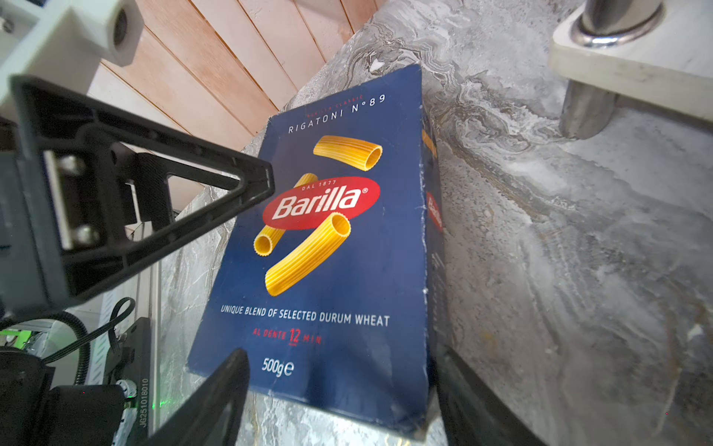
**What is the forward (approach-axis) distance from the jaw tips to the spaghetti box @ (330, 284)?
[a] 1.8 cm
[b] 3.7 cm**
[b] 3.7 cm

